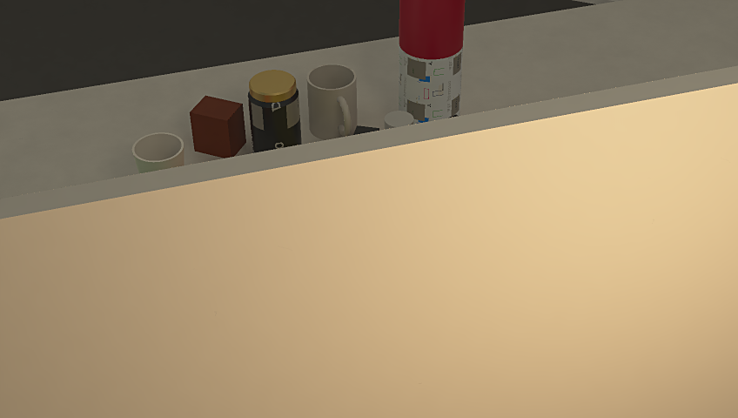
**Question:** The jar at (x=274, y=111) is how far from the camera in centimetres?
**Answer:** around 153 cm

**Question:** What's the camera depth reading for the block at (x=218, y=127) in centimetres?
**Answer:** around 159 cm

**Question:** I'd like the distance from the camera to the mug at (x=332, y=101). Measure in centimetres.
**Answer:** around 161 cm

**Question:** How much distance separates the camera from the surface at (x=426, y=42) in centimetres?
**Answer:** around 152 cm

**Question:** Looking at this photo, what's the depth of the surface at (x=290, y=76) in centimetres?
**Answer:** around 155 cm

**Question:** what is distance of the surface at (x=275, y=110) to the camera
Measure in centimetres.
**Answer:** around 153 cm

**Question:** Camera distance of the surface at (x=310, y=123) in centimetres?
**Answer:** around 166 cm

**Question:** How far into the scene is the surface at (x=419, y=119), counting from the camera in centimetres?
**Answer:** around 160 cm

